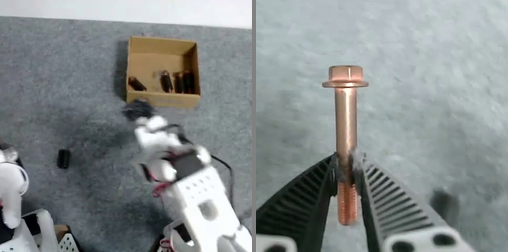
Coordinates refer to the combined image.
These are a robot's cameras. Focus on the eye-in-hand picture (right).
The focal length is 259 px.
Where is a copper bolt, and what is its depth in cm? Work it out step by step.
Location: (346, 115)
Edge pixels: (345, 66), (345, 224)
Apparent size = 224 - 66 = 158 px
Physical size ≈ 8.1 cm
Depth = focal length * physical size / apparent size = 259 * 8.1 / 158 = 13.3 cm
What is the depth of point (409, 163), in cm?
27.4
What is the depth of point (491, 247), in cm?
23.5
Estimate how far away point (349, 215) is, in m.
0.133
